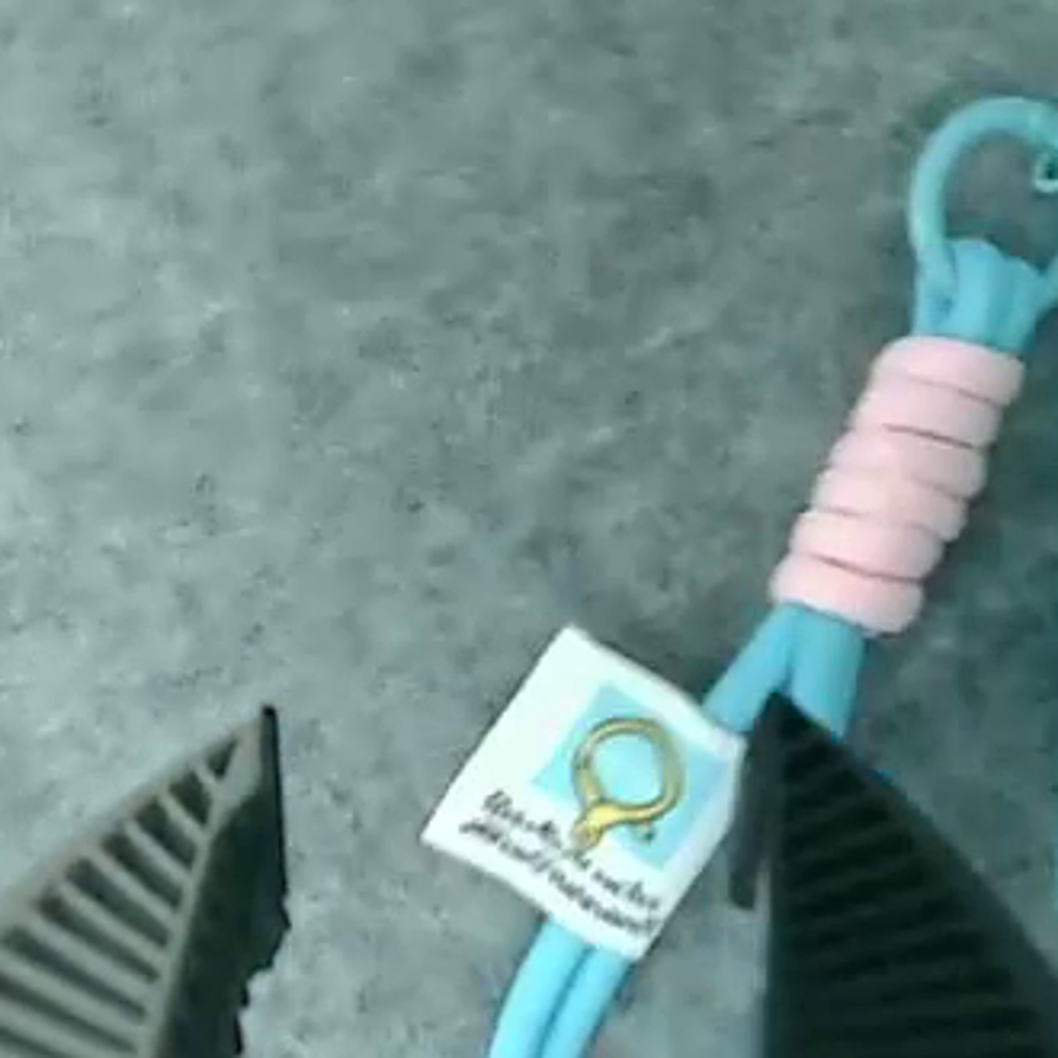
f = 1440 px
[request] The blue strap at pixel (982, 293) needs to end up where the small white tag at pixel (591, 803) is; how far left/right, up/down and forward/back should it go by the camera's axes?
[reply] 3.9 centimetres to the left, 5.5 centimetres down, 1.3 centimetres forward
[request] Quick one: the small white tag wider than 7 centimetres?
[reply] no
